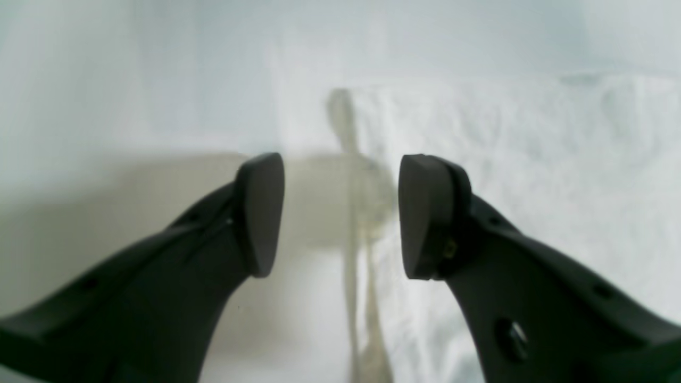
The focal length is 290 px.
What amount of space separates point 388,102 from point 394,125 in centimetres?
1.1

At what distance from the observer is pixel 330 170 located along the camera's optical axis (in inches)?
5.47

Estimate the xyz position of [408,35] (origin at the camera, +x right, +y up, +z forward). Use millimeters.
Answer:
(31, 80, 145)

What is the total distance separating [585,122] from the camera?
0.485ft

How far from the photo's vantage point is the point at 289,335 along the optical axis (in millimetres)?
134

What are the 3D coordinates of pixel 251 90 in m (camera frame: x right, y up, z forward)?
(-0.045, 0.050, 0.138)

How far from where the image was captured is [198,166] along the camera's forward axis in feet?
0.44

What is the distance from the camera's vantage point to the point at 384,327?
0.446 ft

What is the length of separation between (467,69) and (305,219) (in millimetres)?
111

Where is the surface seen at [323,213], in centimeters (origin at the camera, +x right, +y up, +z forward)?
(-1.1, -0.9, 13.8)

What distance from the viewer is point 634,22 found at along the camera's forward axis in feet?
0.50

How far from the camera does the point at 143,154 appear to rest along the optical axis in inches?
5.24

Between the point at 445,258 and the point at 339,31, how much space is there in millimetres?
119

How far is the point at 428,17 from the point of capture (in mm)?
146

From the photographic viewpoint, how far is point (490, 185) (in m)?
0.14

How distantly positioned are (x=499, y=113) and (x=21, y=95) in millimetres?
230

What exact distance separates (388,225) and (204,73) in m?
0.11

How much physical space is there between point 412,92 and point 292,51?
0.06 meters
